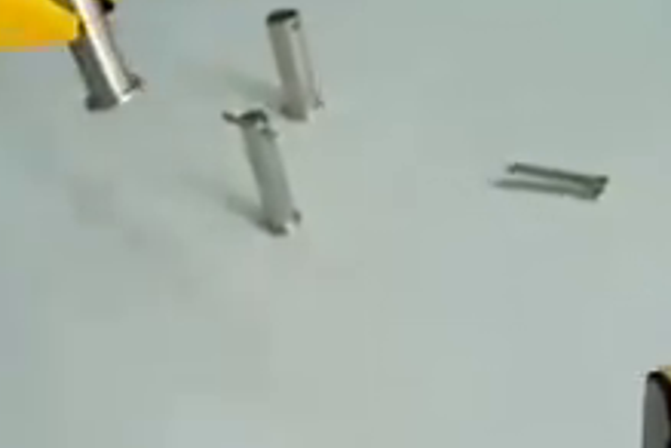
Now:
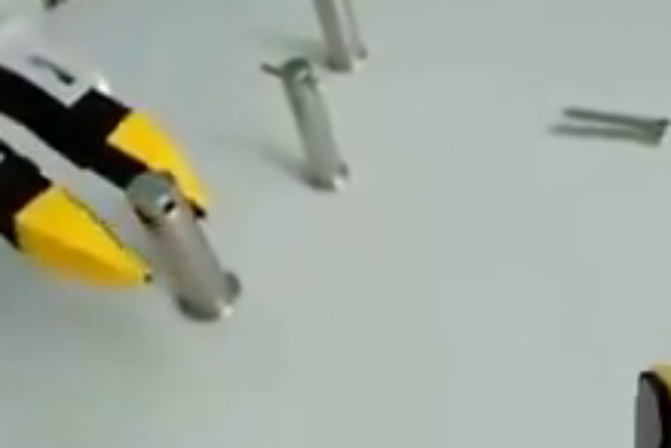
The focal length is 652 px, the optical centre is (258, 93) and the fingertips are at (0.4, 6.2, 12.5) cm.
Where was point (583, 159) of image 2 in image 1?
[527, 214]
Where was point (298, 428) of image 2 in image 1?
out of view
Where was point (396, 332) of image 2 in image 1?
[345, 375]
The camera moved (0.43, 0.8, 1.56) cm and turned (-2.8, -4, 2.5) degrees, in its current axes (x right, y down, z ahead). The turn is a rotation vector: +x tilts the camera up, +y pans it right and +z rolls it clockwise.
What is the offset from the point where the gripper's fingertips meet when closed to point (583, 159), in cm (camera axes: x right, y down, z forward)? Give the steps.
In image 1: (527, 214)
Lens distortion: too large to triangulate
Depth ≈ 25.6 cm
Right of the camera ≈ 14.1 cm
Down from the camera ≈ 2.9 cm
From the fingertips = (right, down, depth) − fingertips = (14.1, 2.9, 25.6) − (0.4, 6.2, 12.5) = (13.7, -3.3, 13.1) cm
If I closed now, would that point be between the fingertips? no
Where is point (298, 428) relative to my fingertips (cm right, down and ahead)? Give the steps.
In image 1: out of view, so can't triangulate
Depth ≈ 19.6 cm
Right of the camera ≈ 1.3 cm
Down from the camera ≈ 11.1 cm
From the fingertips = (right, down, depth) − fingertips = (1.3, 11.1, 19.6) − (0.4, 6.2, 12.5) = (0.9, 4.9, 7.1) cm
If I closed now, would that point be between the fingertips? no
